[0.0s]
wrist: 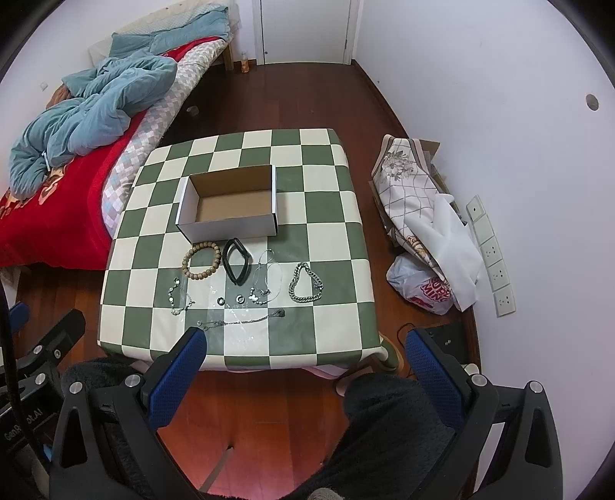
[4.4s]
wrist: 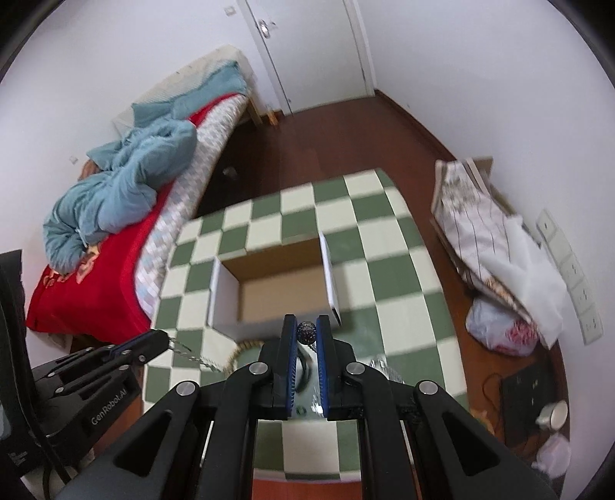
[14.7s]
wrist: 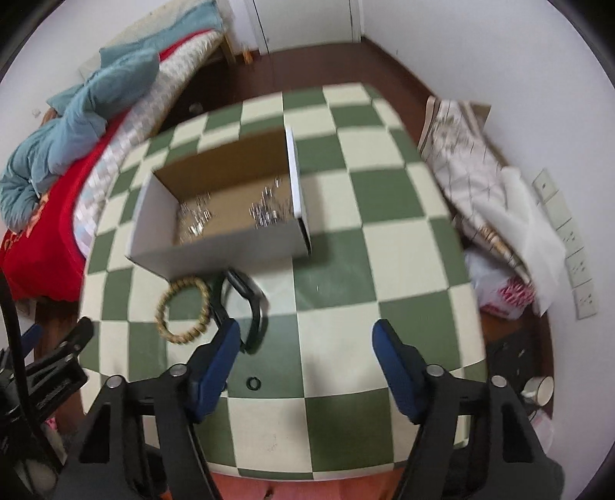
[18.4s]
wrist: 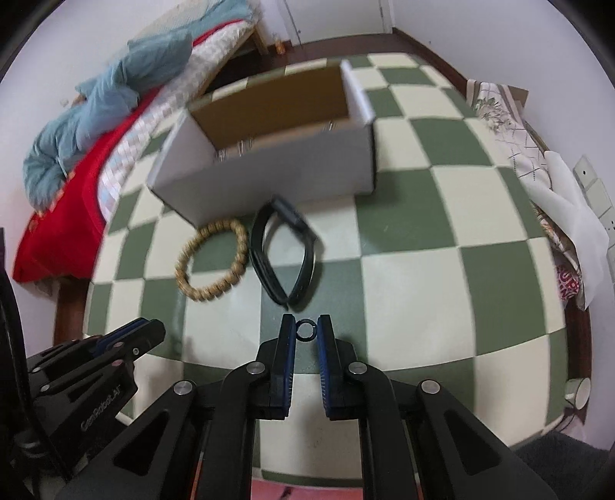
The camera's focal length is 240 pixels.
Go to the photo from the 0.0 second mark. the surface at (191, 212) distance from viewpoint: 43.2 centimetres
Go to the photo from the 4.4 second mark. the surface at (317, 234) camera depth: 35.5 centimetres
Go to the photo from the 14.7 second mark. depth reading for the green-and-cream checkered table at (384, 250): 22.9 centimetres
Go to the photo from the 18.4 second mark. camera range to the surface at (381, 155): 19.9 centimetres
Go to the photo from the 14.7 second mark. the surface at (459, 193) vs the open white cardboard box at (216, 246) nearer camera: the open white cardboard box at (216, 246)
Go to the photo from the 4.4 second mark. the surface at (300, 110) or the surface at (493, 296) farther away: the surface at (300, 110)
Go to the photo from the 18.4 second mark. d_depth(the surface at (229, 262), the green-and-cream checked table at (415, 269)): 4.2 centimetres
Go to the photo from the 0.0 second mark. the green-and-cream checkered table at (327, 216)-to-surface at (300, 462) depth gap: 13.9 centimetres
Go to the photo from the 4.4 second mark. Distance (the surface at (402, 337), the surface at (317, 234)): 19.6 centimetres
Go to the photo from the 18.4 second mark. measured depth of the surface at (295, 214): 15.7 centimetres
